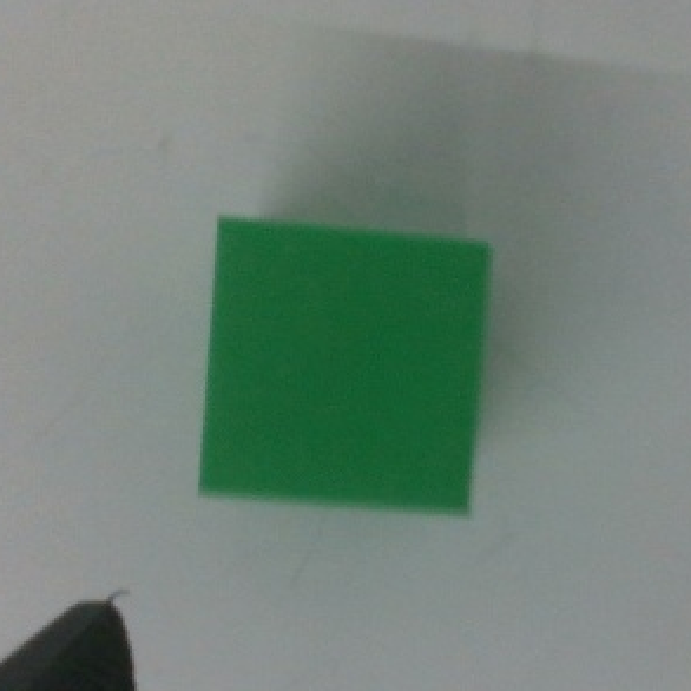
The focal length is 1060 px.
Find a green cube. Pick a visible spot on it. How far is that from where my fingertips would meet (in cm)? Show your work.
Where the fingertips would meet: at (467, 662), depth ≈ 11.9 cm
Green cube: at (343, 364), depth ≈ 19.1 cm
Ahead = object depth − fingertip depth = 19.1 − 11.9 = 7.2 cm
Right of the fingertips ≈ -2.0 cm
Down from the fingertips ≈ -3.6 cm
Straight-line distance = √(ahead² + right² + down²) = √(7.2² + (-2.0)² + (-3.6)²) = 8.3 cm
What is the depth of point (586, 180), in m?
0.238
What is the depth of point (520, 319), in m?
0.240
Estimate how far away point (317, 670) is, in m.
0.244
